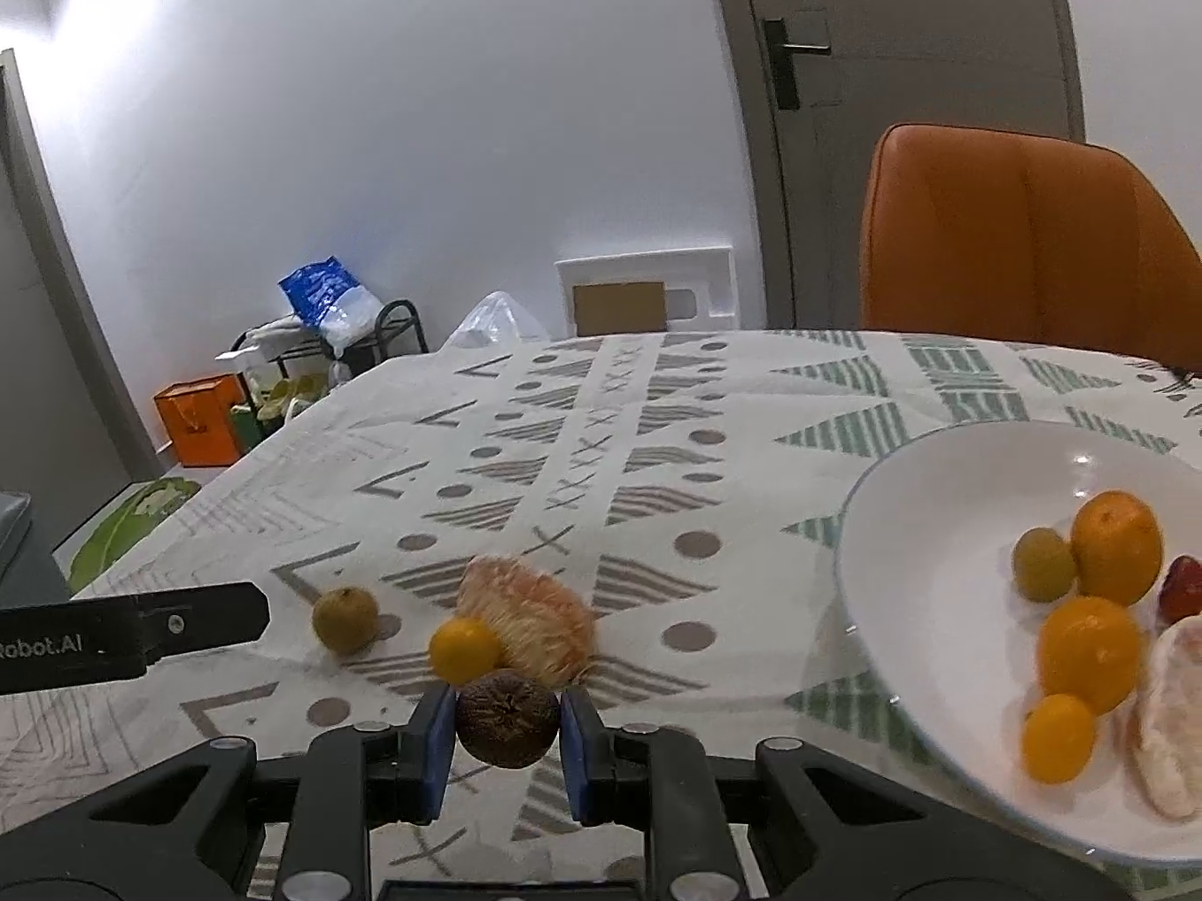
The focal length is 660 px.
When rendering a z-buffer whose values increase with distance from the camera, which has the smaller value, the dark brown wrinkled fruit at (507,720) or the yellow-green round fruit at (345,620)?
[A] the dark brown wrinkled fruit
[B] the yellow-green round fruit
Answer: A
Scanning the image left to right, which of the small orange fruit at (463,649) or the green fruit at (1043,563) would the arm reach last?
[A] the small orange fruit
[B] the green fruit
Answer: B
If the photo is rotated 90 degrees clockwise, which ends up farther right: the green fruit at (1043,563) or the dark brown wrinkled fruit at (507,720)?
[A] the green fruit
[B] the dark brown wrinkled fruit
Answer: A
